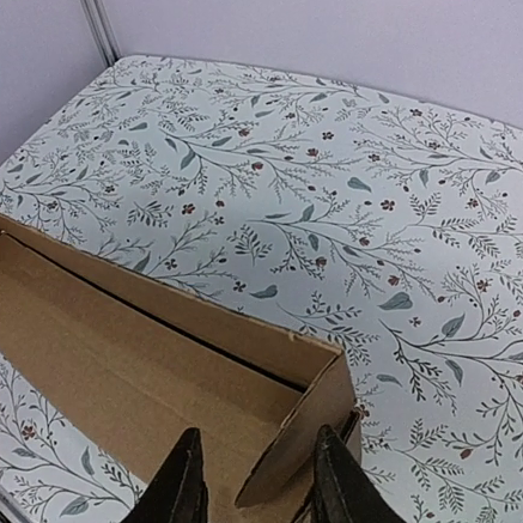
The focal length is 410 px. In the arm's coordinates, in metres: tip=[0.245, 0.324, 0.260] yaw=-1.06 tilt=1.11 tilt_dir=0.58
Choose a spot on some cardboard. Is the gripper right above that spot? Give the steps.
Cardboard: at (143, 362)
Spot straight below the gripper: (260, 447)
Gap right in the picture ≈ -0.055 m
Gap up in the picture ≈ 0.043 m
Picture right, in the arm's axes = (cos(yaw), sin(yaw)) = (cos(-1.06), sin(-1.06)) = (0.489, -0.872)
Picture up, in the arm's axes = (-sin(yaw), cos(yaw)) = (0.872, 0.489)
Move = gap right × picture right + gap up × picture up = -0.055 × (0.489, -0.872) + 0.043 × (0.872, 0.489) = (0.011, 0.069) m
New position = tip + move = (0.245, 0.324) + (0.011, 0.069) = (0.256, 0.393) m
Length of the move = √(0.011² + 0.069²) = 0.070 m
Lined up (within 0.02 m)? 0.070 ≥ 0.02, so no
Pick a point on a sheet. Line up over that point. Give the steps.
Sheet: at (445, 242)
Spot straight below the gripper: (260, 447)
Gap right in the picture ≈ 0.176 m
Gap up in the picture ≈ 0.232 m
Picture right, in the arm's axes = (cos(yaw), sin(yaw)) = (cos(-1.06), sin(-1.06)) = (0.489, -0.872)
Picture up, in the arm's axes = (-sin(yaw), cos(yaw)) = (0.872, 0.489)
Move = gap right × picture right + gap up × picture up = 0.176 × (0.489, -0.872) + 0.232 × (0.872, 0.489) = (0.288, -0.040) m
New position = tip + move = (0.245, 0.324) + (0.288, -0.040) = (0.533, 0.284) m
Length of the move = √(0.288² + (-0.040)²) = 0.291 m
Already lined up (within 0.02 m)? 0.291 ≥ 0.02, so no
